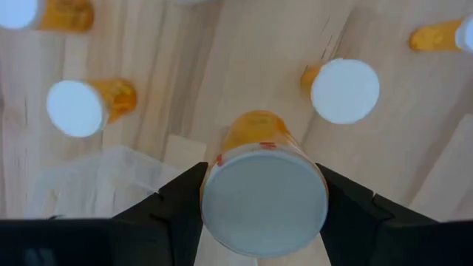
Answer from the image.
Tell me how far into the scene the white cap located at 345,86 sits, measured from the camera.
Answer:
166mm
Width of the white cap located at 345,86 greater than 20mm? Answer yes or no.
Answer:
yes
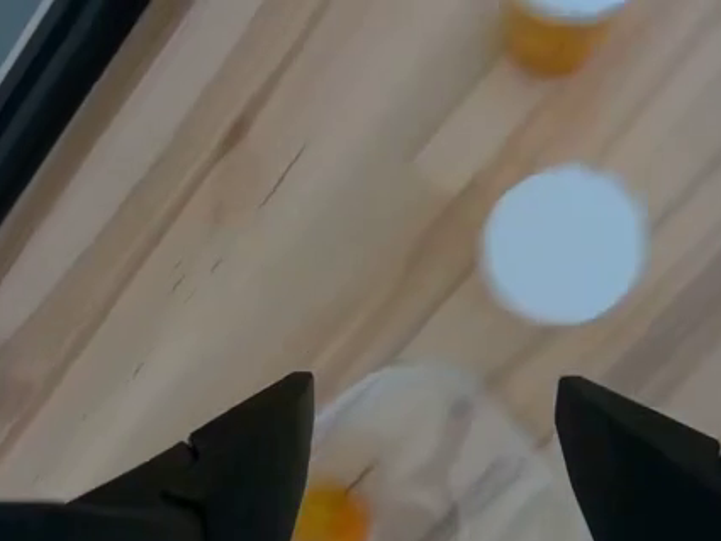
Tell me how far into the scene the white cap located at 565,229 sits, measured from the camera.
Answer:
153mm
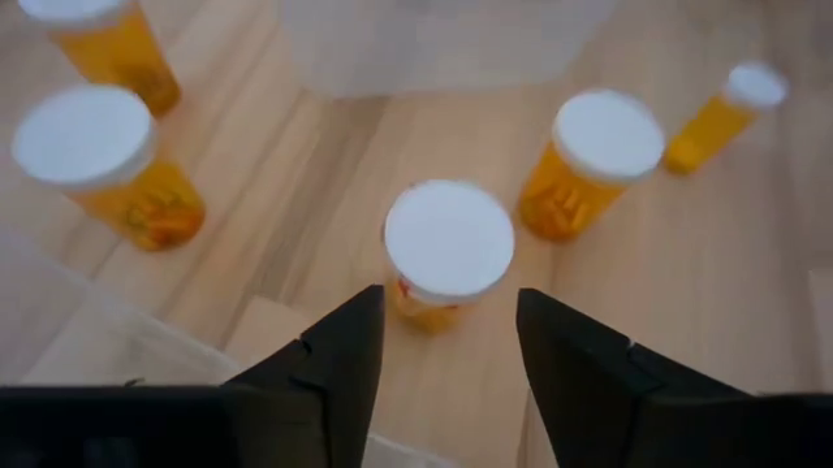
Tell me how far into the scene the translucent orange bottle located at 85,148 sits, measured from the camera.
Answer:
147mm
